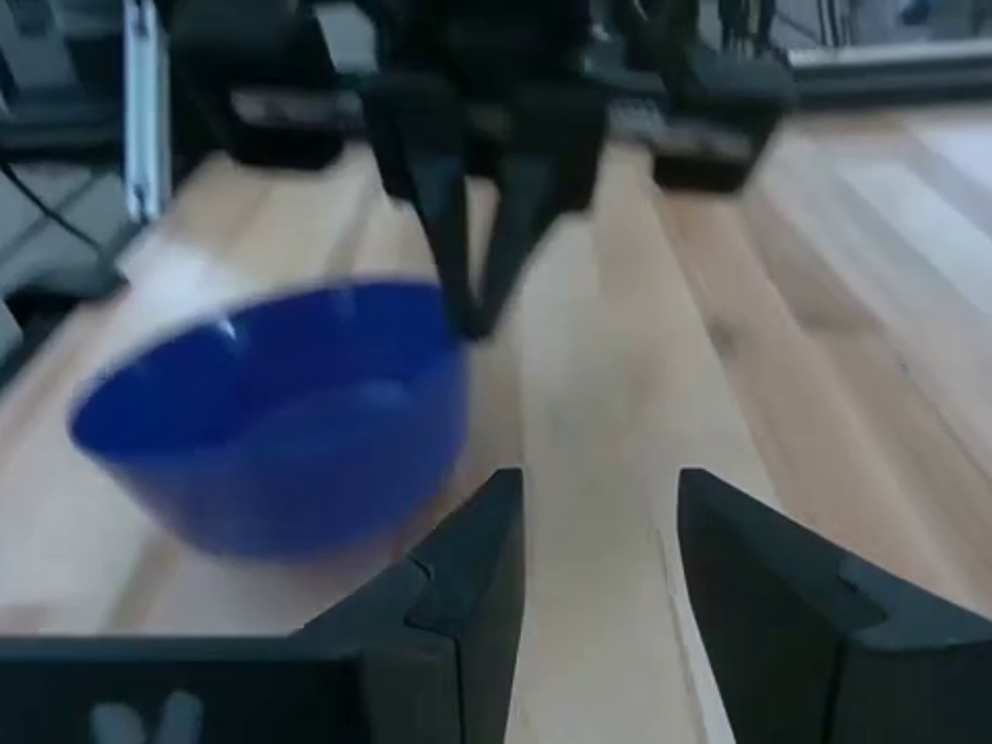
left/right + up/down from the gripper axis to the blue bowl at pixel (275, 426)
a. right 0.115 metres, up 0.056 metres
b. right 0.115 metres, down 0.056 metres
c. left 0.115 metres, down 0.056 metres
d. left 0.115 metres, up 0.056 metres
c.
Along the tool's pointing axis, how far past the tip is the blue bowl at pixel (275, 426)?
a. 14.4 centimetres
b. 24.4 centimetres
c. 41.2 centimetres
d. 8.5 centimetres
a.
